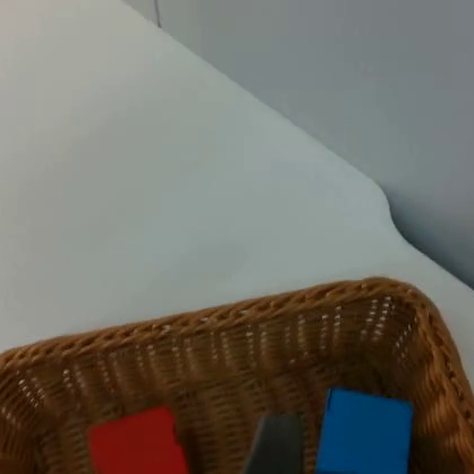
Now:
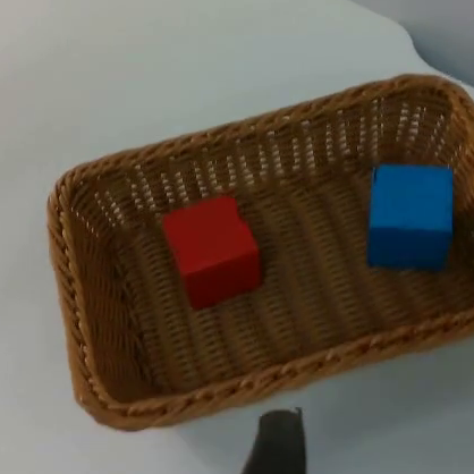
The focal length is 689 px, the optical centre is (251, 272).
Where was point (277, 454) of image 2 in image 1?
on the gripper
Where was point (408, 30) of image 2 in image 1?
[387, 194]
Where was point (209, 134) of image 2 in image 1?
[154, 326]
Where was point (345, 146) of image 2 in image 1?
[304, 341]
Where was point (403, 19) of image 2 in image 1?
[383, 181]
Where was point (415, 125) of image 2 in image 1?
[380, 327]
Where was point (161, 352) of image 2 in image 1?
out of view
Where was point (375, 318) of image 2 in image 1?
out of view
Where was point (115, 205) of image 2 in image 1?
[42, 391]
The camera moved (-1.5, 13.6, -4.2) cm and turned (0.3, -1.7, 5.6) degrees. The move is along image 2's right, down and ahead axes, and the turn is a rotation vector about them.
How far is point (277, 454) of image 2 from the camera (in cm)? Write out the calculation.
In image 1: it moves with the camera, so can't triangulate
Depth ≈ 9.9 cm
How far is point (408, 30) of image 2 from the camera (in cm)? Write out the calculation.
In image 1: (387, 194)
Lens distortion: small
Corrected for the turn = (387, 194) rotated by (-0.3, 1.7, -5.6) degrees = (400, 183)
Parallax in y = 183 - 30 = 153 px
Pixels from centre = 183 - 272 = -89 px
Depth = (focal length · move down - pixels from centre · move ahead) / parallax = (689 · 13.6 - (-89) · (-4.2)) / 153 = (9370.4 - 373.8) / 153 = 8996.6 / 153 = 58.8 cm
